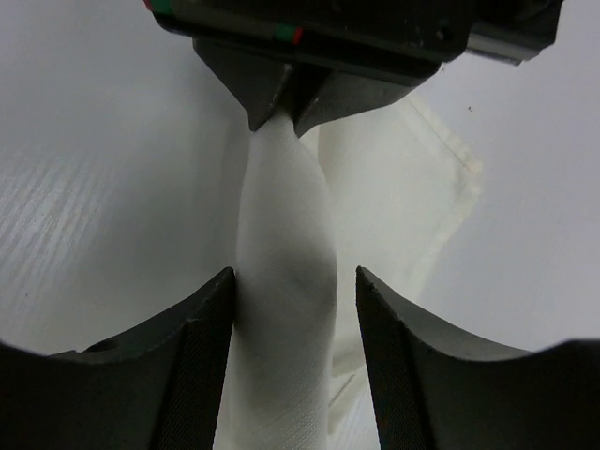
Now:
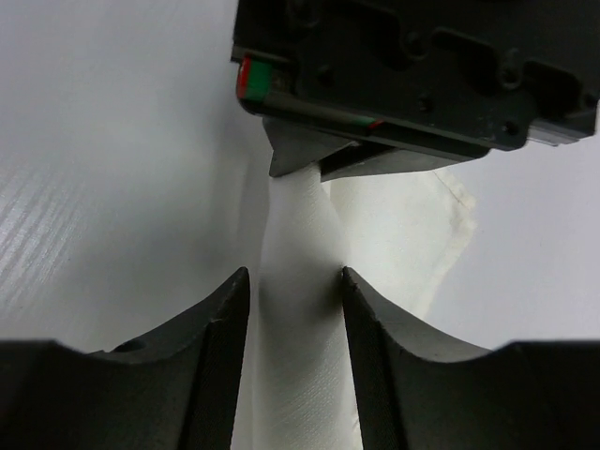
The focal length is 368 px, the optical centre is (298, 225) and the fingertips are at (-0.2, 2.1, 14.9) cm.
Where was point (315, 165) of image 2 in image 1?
[283, 111]
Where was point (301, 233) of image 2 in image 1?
[281, 202]
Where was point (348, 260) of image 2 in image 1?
[336, 236]
